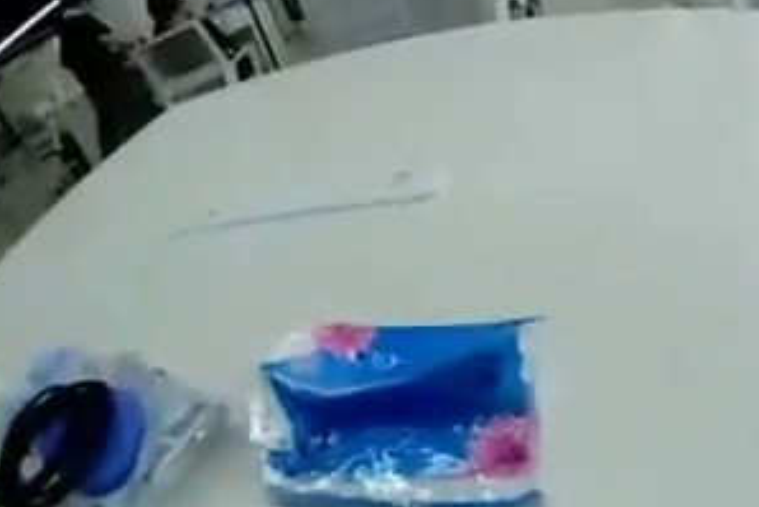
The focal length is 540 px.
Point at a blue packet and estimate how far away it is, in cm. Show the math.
Position in the image: (373, 416)
Edges: (250, 421), (535, 416)
Apparent span = √((535 - 250)² + (421 - 416)²) = 285 px
Physical span ≈ 13.5 cm
Depth = focal length · physical span / apparent span = 540 · 13.5 / 285 = 25.6 cm
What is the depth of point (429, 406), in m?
0.24
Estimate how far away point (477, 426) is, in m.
0.23
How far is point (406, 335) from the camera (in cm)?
29.3
